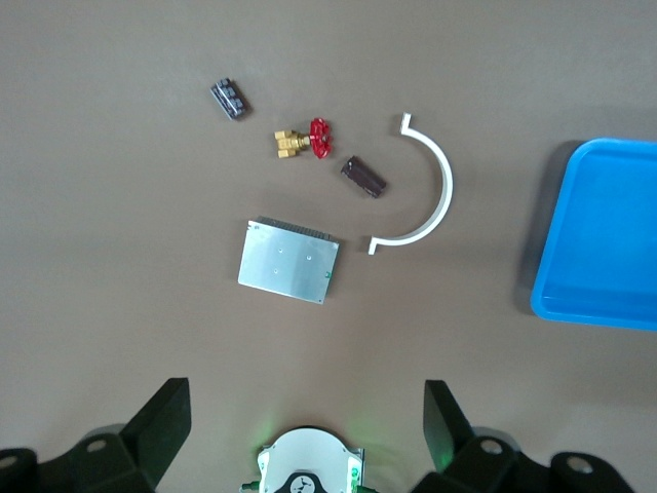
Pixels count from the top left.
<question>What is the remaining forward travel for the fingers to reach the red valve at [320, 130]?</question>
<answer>about 364 mm</answer>
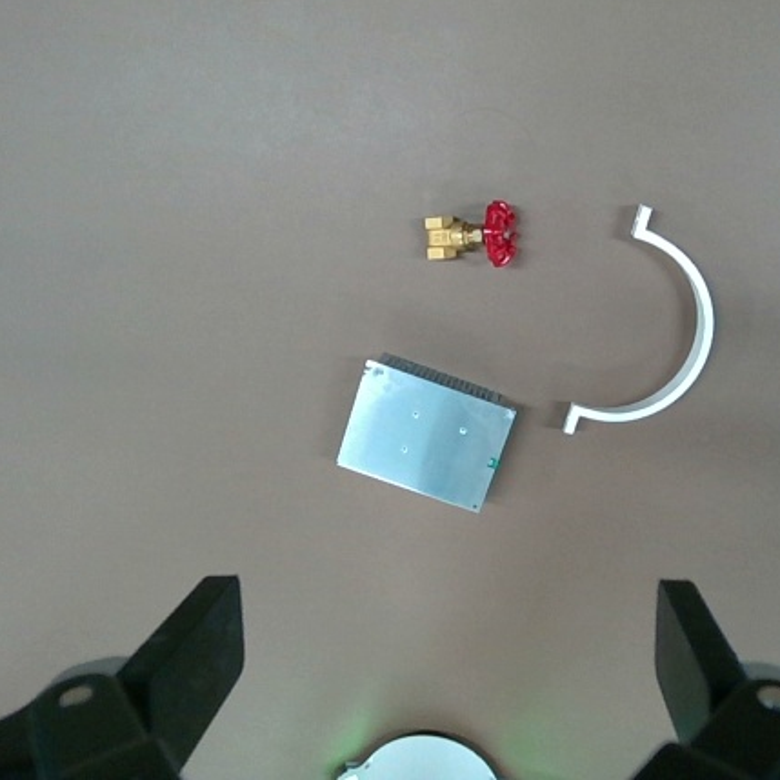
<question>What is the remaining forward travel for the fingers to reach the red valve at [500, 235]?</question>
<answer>about 395 mm</answer>
